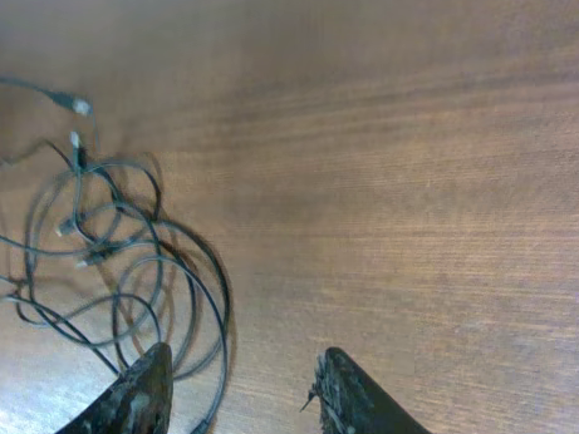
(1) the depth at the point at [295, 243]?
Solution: 273 millimetres
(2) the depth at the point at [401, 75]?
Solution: 271 millimetres
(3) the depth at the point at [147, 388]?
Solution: 70 millimetres
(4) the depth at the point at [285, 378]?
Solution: 255 millimetres
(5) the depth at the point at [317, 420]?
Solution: 241 millimetres
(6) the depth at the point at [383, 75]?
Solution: 276 millimetres
